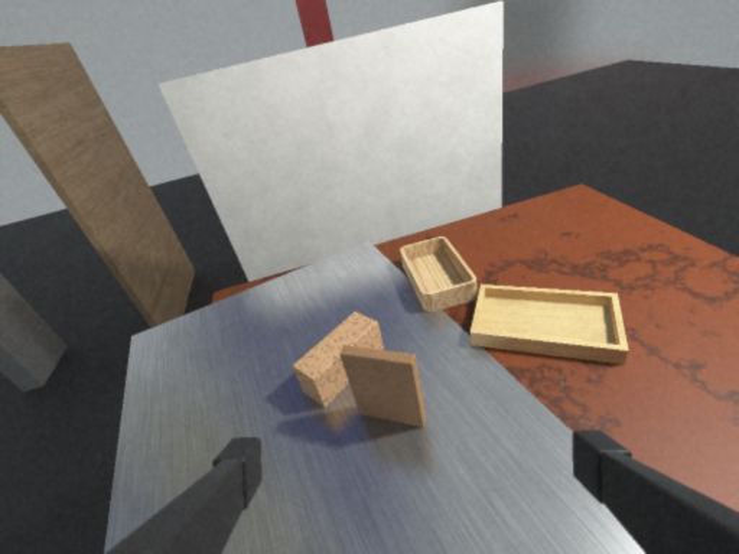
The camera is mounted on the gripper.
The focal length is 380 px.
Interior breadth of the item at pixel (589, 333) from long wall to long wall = 69 millimetres
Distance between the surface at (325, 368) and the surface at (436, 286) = 193 millimetres
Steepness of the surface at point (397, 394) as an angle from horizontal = 90 degrees
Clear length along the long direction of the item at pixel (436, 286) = 109 millimetres
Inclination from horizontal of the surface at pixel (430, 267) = 0 degrees
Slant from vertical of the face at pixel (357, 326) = 89 degrees
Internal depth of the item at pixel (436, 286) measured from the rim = 23 millimetres
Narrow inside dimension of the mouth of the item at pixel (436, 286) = 59 millimetres
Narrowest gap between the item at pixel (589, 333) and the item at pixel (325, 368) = 92 millimetres
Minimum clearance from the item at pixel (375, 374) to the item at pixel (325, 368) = 30 millimetres
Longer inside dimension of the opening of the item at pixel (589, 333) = 125 millimetres
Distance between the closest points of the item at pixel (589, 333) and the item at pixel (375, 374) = 97 millimetres
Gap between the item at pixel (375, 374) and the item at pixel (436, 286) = 138 millimetres
